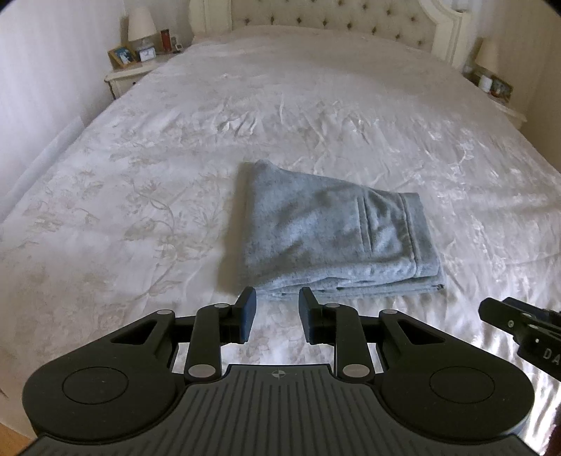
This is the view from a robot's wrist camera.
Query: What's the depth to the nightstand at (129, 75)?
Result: Estimated at 1219 millimeters.
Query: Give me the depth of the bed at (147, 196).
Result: Depth: 421 millimeters.
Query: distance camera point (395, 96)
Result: 739 millimeters from the camera.
